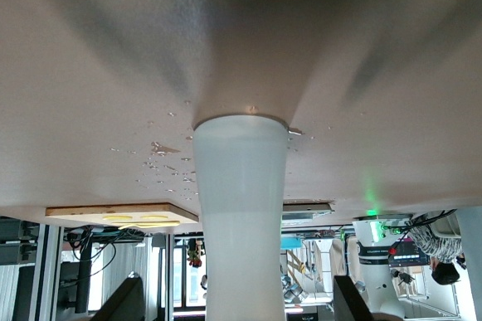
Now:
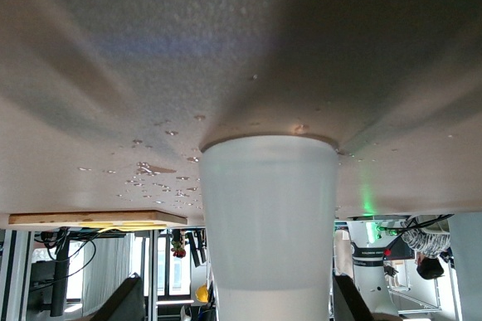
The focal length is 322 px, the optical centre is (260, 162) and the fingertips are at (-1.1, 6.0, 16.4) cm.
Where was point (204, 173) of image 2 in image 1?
[195, 154]
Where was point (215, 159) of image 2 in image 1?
[201, 140]
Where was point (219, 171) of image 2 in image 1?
[204, 152]
